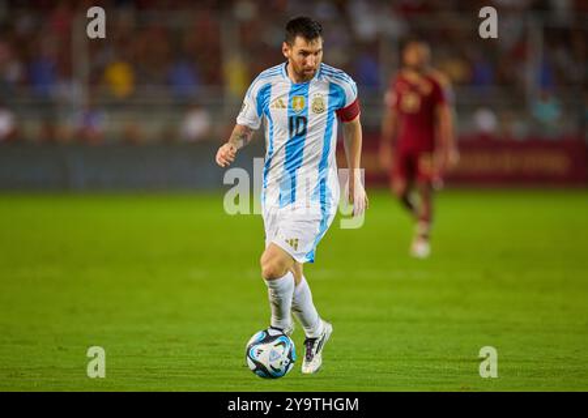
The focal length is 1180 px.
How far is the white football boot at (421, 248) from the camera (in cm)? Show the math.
Edge pixels: (420, 235), (420, 258)
True span ≈ 31.1 cm
Span in the image = 258 − 235 = 23 px
Depth = focal length × true span ÷ span in the image = 1180 × 31.1 ÷ 23 = 1595.6 cm
